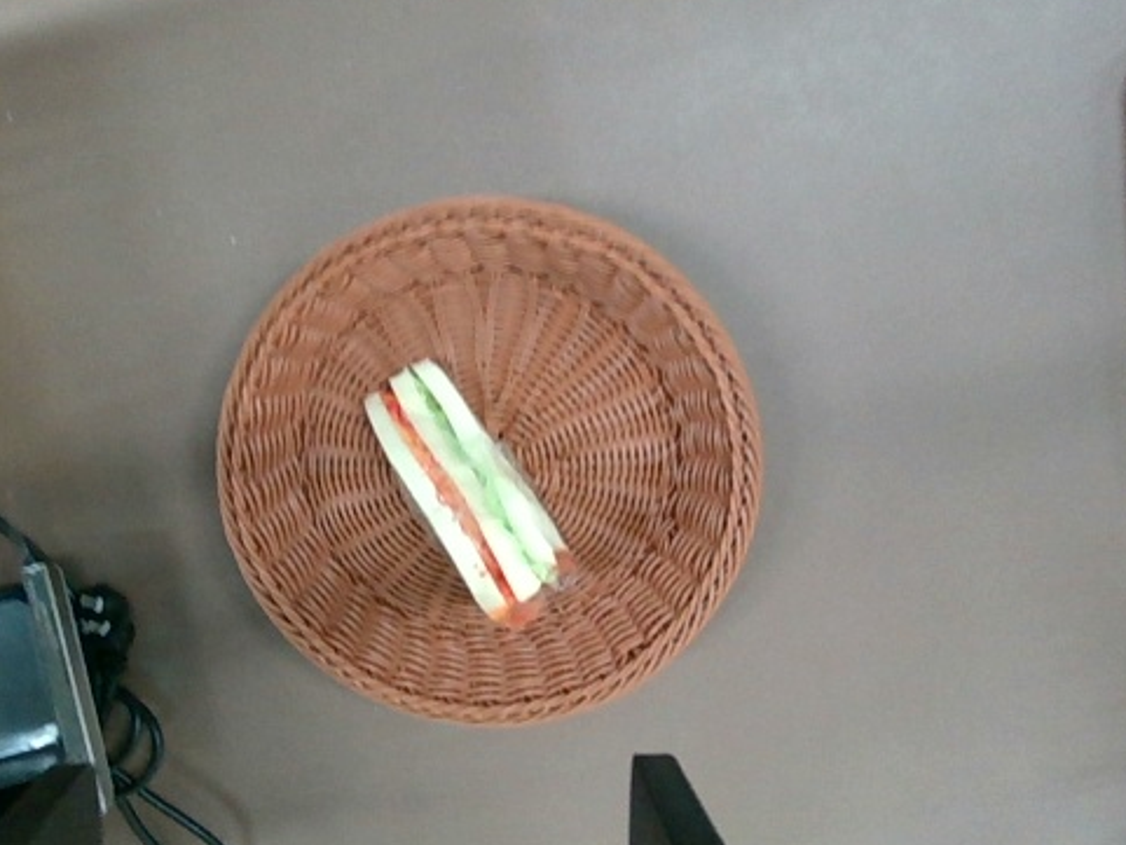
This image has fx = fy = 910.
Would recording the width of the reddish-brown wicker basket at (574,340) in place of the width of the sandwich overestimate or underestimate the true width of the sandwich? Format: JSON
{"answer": "overestimate"}
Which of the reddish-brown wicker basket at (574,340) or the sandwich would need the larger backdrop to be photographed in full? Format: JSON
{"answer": "the reddish-brown wicker basket"}
